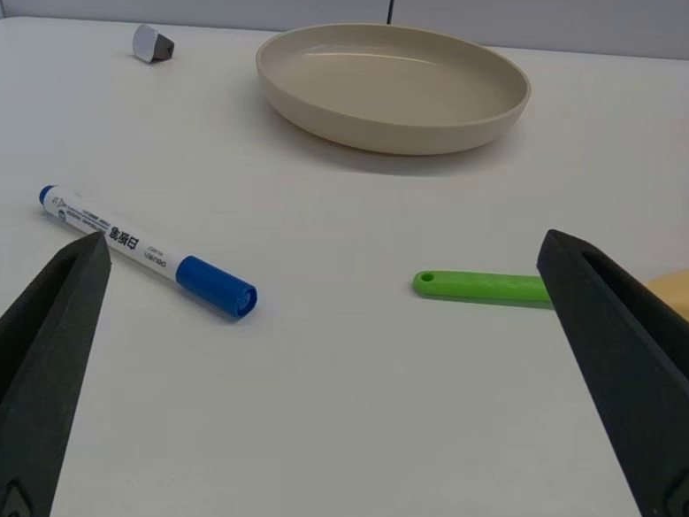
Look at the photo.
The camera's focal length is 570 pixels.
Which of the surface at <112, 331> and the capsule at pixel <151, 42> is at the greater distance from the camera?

The capsule at pixel <151, 42>.

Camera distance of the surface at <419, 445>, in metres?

Around 0.222 metres.

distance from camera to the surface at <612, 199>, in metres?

Around 0.390 metres.

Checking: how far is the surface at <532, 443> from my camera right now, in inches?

Around 9.0 inches.

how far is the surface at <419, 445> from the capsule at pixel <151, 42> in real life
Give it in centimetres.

Around 43.4 centimetres.

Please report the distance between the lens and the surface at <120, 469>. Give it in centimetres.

Around 19.7 centimetres.

